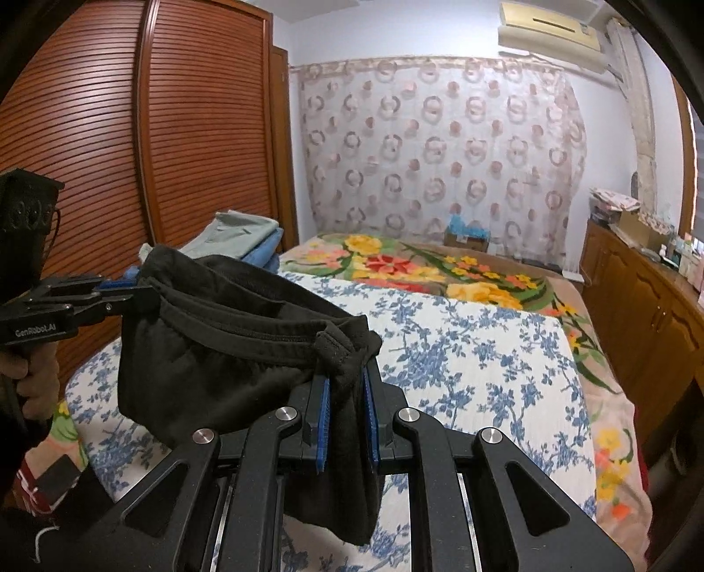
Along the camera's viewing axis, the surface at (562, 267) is 160 centimetres out.
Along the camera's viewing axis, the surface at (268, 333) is 14 centimetres out.
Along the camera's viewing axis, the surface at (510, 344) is 32 centimetres out.
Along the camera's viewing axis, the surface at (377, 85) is 163 centimetres out.
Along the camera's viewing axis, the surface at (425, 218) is 200 centimetres out.
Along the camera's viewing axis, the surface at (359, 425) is 10 centimetres out.
